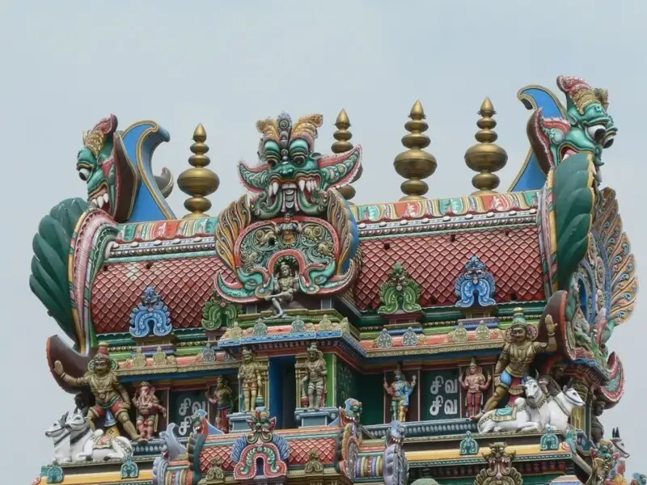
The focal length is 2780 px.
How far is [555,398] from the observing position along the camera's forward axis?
49.7m

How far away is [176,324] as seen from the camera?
52719 mm

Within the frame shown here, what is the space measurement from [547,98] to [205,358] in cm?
814

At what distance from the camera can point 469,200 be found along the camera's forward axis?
52000 mm

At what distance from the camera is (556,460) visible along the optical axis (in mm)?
48594

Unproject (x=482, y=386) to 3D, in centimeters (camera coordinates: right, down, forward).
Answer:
(288, 262, 5038)

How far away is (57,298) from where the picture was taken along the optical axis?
174 feet

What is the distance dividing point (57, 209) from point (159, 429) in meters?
4.85

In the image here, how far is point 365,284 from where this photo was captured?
51.6 metres

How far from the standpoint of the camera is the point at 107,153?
5469 centimetres

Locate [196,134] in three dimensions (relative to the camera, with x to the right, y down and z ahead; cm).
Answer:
(-258, -220, 5662)

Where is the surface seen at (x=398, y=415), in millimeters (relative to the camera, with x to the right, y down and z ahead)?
(1361, 3142, 50562)

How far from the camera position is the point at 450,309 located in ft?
168

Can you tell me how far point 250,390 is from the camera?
50.2m

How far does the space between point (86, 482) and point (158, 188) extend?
7758mm

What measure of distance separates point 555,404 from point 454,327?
2570 mm

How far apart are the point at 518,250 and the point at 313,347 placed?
14.1 feet

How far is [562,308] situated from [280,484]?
5979 millimetres
